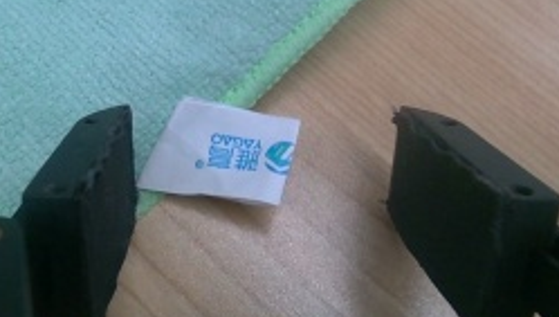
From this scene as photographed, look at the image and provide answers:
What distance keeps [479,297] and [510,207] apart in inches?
0.58

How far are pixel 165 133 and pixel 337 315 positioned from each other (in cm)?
5.0

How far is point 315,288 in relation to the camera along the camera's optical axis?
105 millimetres

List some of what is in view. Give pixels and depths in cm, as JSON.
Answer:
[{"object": "white label", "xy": [223, 151], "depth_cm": 9.1}]

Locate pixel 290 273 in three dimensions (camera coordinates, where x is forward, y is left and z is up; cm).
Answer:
(10.5, -0.2, -2.4)

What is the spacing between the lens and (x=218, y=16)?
0.107 m

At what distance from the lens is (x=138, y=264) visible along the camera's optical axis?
102mm

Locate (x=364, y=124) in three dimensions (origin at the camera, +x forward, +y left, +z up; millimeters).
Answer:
(120, -20, 8)

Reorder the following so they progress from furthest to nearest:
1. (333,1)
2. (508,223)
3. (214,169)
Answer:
1. (333,1)
2. (214,169)
3. (508,223)

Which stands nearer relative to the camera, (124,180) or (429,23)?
(124,180)

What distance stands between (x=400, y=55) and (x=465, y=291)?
0.069 metres

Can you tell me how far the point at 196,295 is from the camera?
0.332 feet

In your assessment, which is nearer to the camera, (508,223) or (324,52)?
(508,223)

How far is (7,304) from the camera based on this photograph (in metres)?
0.050

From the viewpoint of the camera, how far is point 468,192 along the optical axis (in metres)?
0.075

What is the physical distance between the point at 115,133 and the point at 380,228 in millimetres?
61

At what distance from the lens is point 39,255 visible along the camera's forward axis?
64mm

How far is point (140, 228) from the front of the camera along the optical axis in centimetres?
10.5
